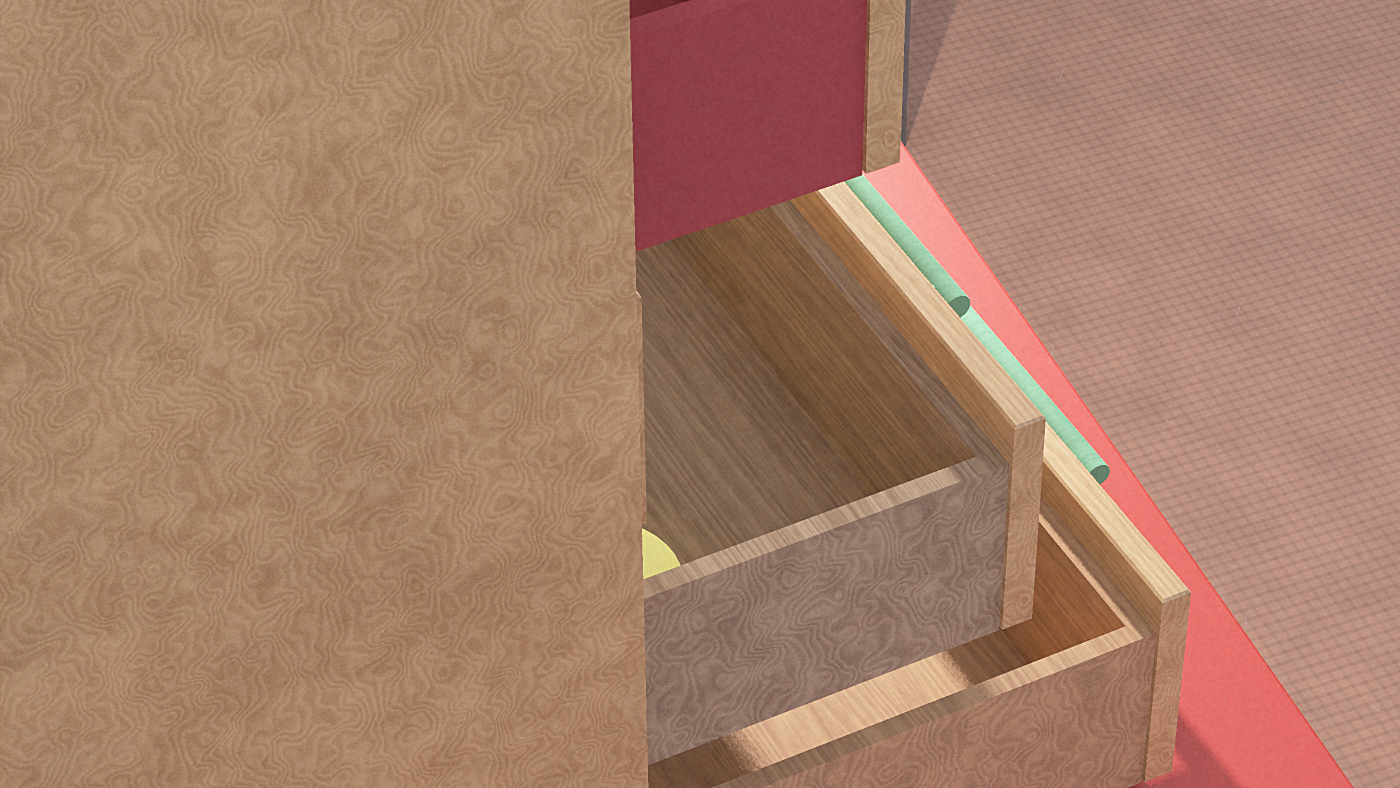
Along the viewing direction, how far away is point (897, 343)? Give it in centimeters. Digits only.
137.6

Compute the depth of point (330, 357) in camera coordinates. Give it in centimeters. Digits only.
112.3

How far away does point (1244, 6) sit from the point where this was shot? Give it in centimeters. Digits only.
321.5

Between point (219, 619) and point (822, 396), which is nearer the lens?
point (219, 619)

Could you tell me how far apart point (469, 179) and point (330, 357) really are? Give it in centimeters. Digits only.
6.6

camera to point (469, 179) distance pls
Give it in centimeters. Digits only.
110.6

